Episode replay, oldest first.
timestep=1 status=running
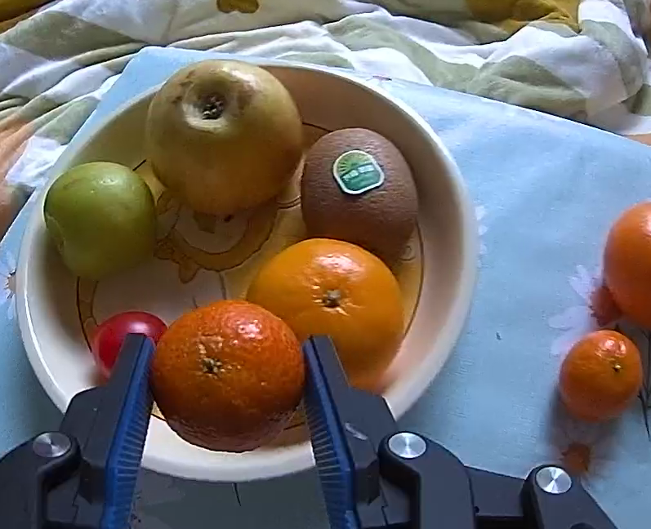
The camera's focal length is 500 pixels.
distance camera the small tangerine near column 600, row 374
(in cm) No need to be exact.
approx. 17 cm
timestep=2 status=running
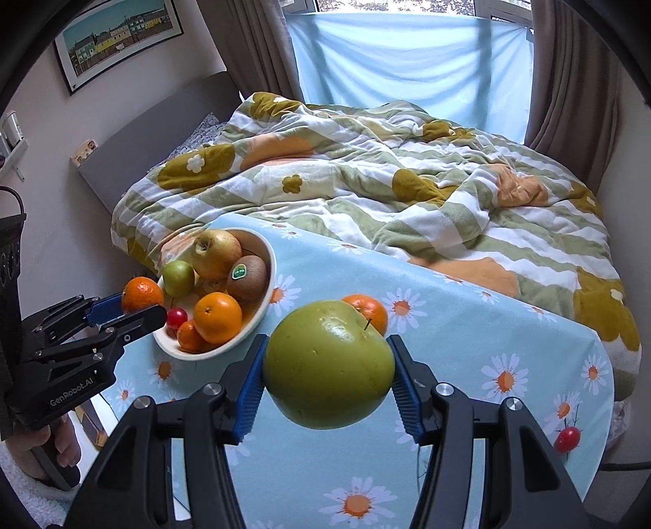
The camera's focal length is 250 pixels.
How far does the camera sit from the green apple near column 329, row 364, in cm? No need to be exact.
approx. 8 cm
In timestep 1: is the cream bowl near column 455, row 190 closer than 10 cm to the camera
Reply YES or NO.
NO
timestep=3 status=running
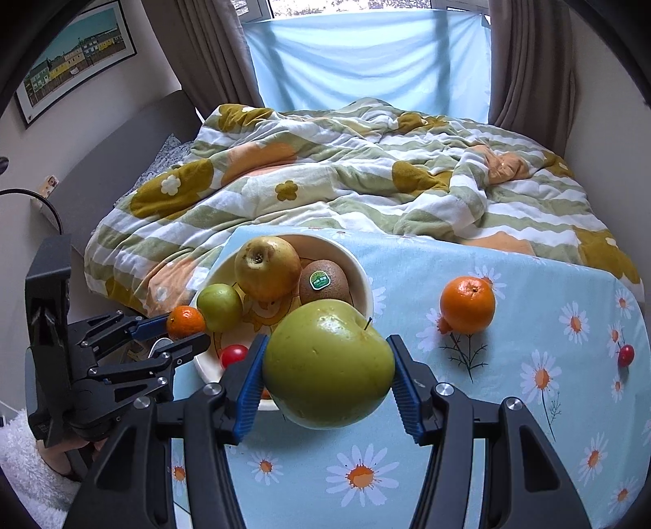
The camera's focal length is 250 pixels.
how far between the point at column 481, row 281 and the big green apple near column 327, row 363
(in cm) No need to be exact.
approx. 20 cm
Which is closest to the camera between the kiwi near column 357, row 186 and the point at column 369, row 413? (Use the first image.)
the point at column 369, row 413
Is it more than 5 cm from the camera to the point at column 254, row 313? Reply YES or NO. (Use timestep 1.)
YES
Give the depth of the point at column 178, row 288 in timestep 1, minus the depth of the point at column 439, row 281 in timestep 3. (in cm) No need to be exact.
-4 cm
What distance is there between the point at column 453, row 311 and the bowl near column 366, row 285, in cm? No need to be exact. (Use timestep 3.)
approx. 9 cm
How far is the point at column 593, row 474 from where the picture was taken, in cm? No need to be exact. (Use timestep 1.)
approx. 18 cm
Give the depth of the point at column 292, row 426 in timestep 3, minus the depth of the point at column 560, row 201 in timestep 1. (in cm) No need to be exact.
-4 cm
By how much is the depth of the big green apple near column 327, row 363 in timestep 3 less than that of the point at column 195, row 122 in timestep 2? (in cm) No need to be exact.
100 cm
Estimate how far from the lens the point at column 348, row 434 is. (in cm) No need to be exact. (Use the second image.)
approx. 20 cm
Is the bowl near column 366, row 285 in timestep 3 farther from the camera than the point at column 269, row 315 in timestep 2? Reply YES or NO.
NO
